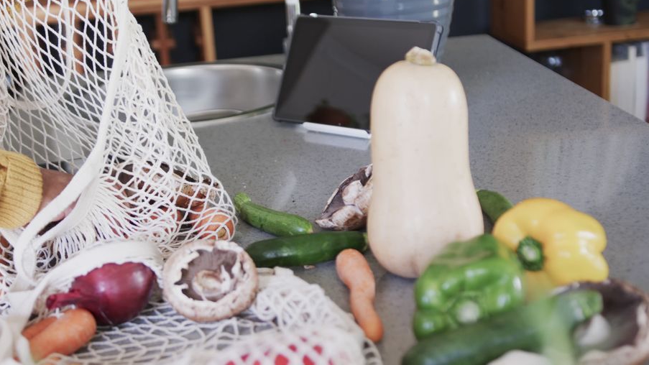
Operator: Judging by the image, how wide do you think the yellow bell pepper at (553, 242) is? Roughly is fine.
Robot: I'd estimate 0.08 m.
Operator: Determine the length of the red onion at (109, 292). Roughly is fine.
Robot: Estimated 0.11 m.
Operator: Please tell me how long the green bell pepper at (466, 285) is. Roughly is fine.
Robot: Roughly 0.11 m.
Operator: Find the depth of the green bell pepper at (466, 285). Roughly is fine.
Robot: The green bell pepper at (466, 285) sits about 1.05 m away.
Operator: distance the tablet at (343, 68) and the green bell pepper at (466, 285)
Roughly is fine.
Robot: roughly 0.68 m
